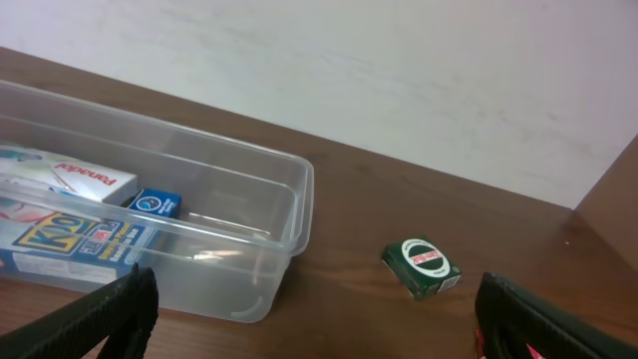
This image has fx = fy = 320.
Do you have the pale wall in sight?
yep
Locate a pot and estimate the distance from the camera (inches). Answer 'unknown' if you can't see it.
unknown
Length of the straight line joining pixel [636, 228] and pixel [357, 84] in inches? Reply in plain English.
The distance is about 20.7 in.
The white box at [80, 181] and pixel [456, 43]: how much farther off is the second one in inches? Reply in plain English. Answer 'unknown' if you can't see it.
Estimated 10.3 in.
